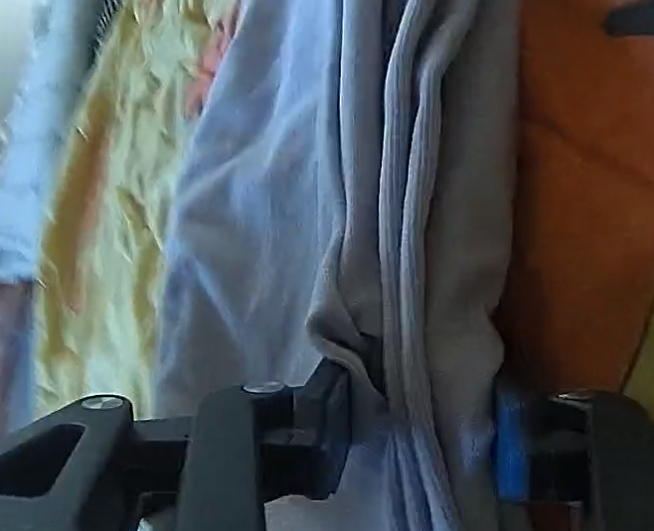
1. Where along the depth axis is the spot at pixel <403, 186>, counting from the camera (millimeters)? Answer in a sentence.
The spot at pixel <403, 186> has a depth from the camera of 127 millimeters.
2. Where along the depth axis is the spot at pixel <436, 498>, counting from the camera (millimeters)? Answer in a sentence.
The spot at pixel <436, 498> has a depth from the camera of 113 millimeters.
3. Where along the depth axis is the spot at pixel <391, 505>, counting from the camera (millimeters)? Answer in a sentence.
The spot at pixel <391, 505> has a depth from the camera of 123 millimeters.
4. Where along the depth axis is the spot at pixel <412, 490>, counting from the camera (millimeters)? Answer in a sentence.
The spot at pixel <412, 490> has a depth from the camera of 118 millimeters.
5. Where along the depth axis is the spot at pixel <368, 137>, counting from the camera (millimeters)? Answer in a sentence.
The spot at pixel <368, 137> has a depth from the camera of 135 millimeters.
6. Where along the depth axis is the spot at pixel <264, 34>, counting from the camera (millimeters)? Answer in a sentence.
The spot at pixel <264, 34> has a depth from the camera of 224 millimeters.
